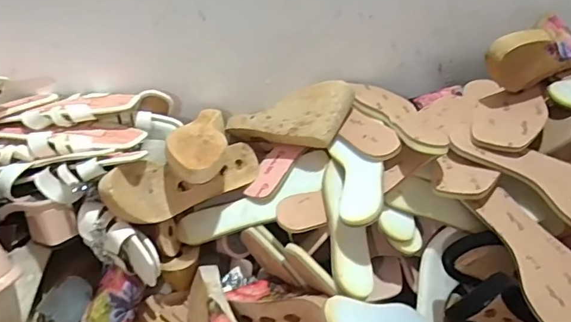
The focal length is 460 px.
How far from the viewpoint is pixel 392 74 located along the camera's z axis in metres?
0.771

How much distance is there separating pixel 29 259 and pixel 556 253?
645 mm

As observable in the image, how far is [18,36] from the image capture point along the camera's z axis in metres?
0.705

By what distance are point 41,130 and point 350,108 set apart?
0.432m

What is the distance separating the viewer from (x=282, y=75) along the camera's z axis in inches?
29.57

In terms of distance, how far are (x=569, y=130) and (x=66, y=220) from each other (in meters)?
0.651

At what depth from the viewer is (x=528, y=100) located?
0.629 meters

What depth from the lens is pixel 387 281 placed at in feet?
2.053

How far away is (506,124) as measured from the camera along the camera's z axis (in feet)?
1.970

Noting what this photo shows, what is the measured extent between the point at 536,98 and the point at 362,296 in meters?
0.361

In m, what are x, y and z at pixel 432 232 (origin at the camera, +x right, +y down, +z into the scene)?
(0.206, 0.100, 0.651)

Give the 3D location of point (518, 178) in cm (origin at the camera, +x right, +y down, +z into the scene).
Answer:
(28.4, 2.2, 56.7)

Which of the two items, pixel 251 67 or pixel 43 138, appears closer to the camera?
pixel 43 138

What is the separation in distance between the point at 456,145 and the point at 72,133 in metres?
0.513

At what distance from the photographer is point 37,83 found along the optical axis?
0.698 metres

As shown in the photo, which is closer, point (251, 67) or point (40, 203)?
point (40, 203)

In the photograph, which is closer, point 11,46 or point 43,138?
point 43,138

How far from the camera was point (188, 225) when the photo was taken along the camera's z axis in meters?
0.664

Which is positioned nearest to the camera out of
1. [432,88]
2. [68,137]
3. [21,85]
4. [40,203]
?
[40,203]

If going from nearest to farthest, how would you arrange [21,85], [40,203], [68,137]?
[40,203]
[68,137]
[21,85]

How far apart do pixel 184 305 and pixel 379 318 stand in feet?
0.937

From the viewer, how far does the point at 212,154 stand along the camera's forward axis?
574 millimetres

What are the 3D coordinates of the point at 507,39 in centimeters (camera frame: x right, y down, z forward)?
(27.6, -15.1, 57.7)
